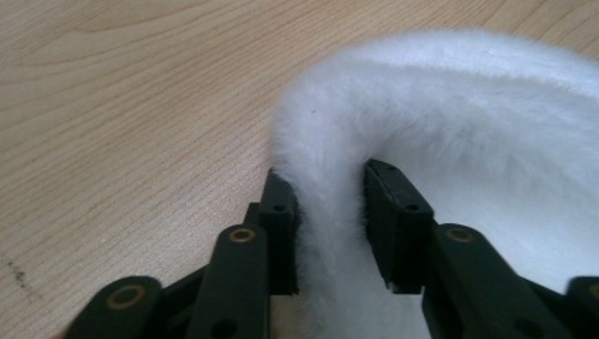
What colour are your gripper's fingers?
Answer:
Black
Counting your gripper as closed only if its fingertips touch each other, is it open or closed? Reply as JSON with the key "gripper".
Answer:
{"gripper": "open"}
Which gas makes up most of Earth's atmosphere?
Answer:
Nitrogen
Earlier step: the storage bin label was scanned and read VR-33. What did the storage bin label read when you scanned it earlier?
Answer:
The storage bin label read VR-33.
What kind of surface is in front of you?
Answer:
A light wood-grain surface
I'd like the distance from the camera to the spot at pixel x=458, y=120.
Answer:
0.107 metres.
